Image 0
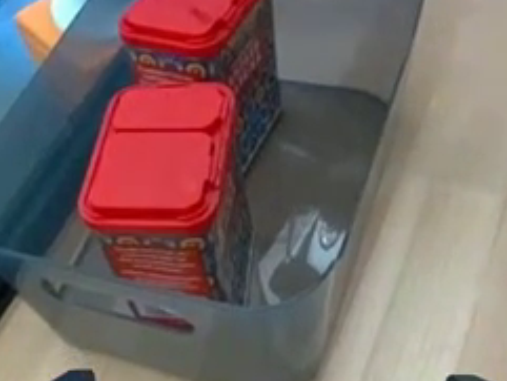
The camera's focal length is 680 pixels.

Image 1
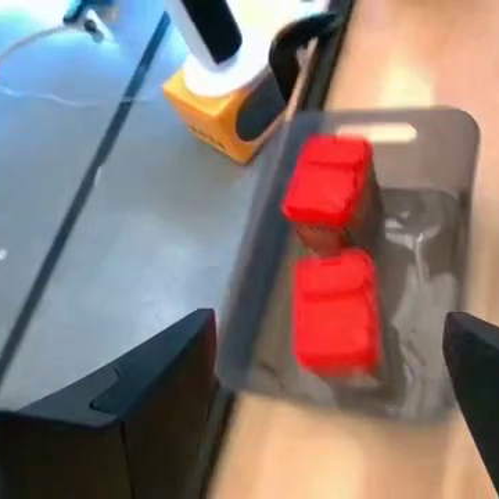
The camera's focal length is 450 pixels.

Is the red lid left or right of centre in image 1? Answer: Right.
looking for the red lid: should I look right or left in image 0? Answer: Left.
